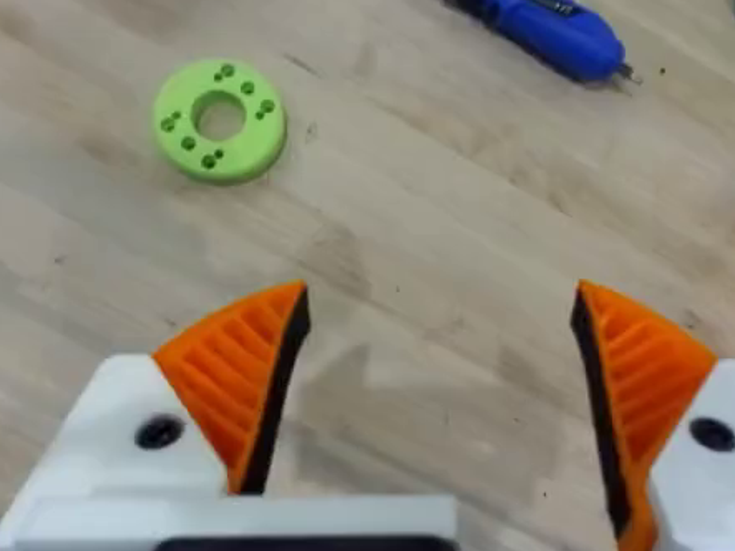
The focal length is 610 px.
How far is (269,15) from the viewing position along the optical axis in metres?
0.321

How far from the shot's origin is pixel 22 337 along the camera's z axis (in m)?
0.302

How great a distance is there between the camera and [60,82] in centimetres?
31.2

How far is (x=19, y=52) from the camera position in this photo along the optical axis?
312 mm

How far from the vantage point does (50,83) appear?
1.021ft

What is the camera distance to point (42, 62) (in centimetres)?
31.2
